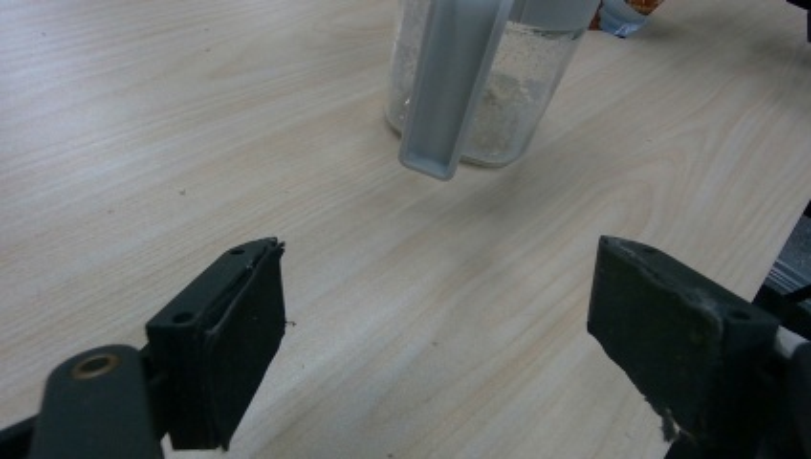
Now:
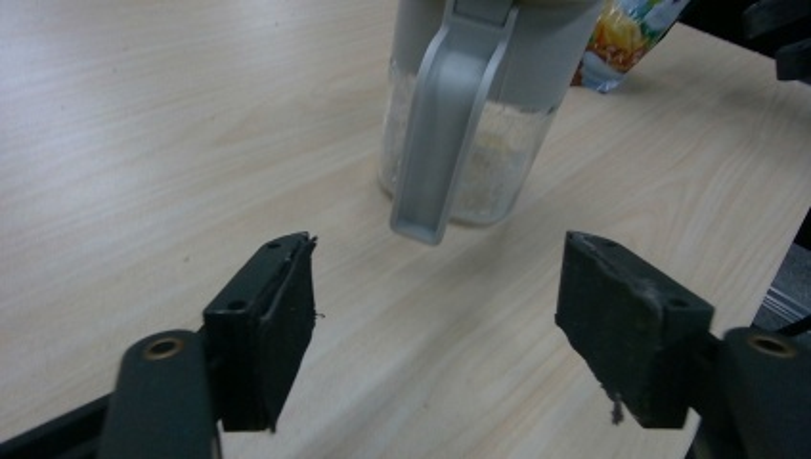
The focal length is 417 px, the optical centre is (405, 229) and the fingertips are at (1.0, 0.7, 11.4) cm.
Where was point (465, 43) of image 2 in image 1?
out of view
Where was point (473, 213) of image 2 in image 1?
[485, 153]
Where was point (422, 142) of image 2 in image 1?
[437, 66]
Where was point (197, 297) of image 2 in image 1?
[194, 231]
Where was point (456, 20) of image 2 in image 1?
out of view
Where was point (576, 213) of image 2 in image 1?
[592, 157]
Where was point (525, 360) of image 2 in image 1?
[537, 301]
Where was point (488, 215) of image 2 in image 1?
[501, 156]
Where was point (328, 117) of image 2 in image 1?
[332, 52]
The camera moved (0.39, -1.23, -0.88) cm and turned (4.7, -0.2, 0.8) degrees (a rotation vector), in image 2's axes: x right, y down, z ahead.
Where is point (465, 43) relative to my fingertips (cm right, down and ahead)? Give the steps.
Same point in image 1: out of view, so can't triangulate
Estimated depth ~ 13.7 cm
Right of the camera = (x - centre x) * depth / focal length = (465 - 405) * 13.7 / 417 = 2.0 cm
Down from the camera = (y - centre y) * depth / focal length = (43 - 229) * 13.7 / 417 = -6.1 cm
From the fingertips = (right, down, depth) - fingertips = (2.0, -6.1, 13.7) - (1.0, 0.7, 11.4) = (1.0, -6.8, 2.3) cm
If I closed now, would that point be between the fingertips? no
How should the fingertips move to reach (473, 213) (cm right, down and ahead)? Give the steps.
Same point in image 1: (485, 153)
Lens distortion: small
With the camera's turn undone = (485, 153) rotated by (-4.7, 0.2, -0.8) degrees = (485, 187)
Shift in y = 187 - 213 = -26 px
Pixels from centre = 187 - 229 = -42 px
Depth = (focal length * move down - pixels from centre * move ahead) / shift = (417 * (-1.23) - (-42) * (-0.88)) / (-26) = (-512.91 - 36.96) / (-26) = -549.87 / (-26) = 21.1 cm
Right of the camera = (x - centre x) * depth / focal length = (473 - 405) * 21.1 / 417 = 3.4 cm
Down from the camera = (y - centre y) * depth / focal length = (213 - 229) * 21.1 / 417 = -0.8 cm
From the fingertips = (right, down, depth) - fingertips = (3.4, -0.8, 21.1) - (1.0, 0.7, 11.4) = (2.4, -1.5, 9.7) cm
If I closed now, would that point be between the fingertips? no
